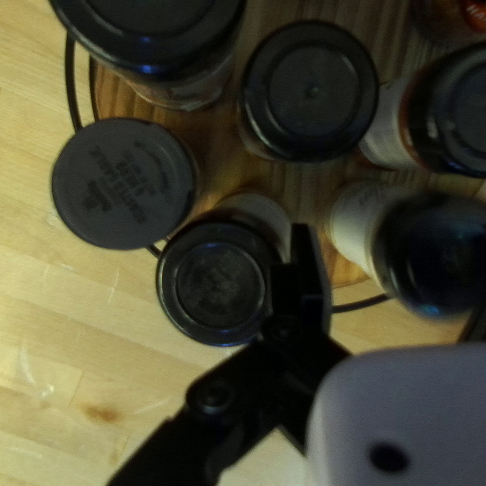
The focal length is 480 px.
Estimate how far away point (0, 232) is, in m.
0.28
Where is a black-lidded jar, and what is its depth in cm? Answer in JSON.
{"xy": [123, 179], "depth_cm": 14.2}
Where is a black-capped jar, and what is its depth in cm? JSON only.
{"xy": [462, 120], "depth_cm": 15.1}
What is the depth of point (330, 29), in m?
0.14
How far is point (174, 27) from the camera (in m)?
0.12
